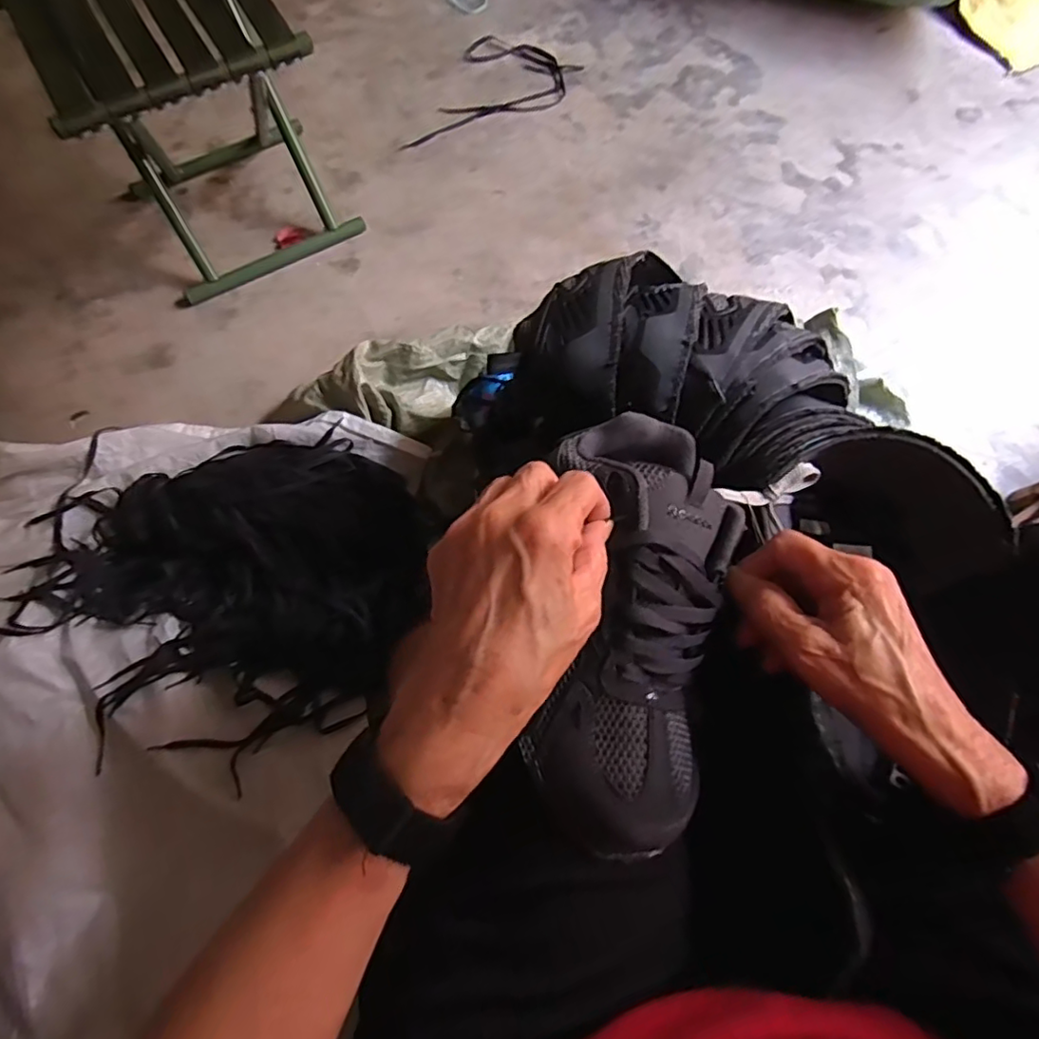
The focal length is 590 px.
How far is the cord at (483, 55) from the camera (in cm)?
108.6
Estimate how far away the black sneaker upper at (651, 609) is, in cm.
31.6
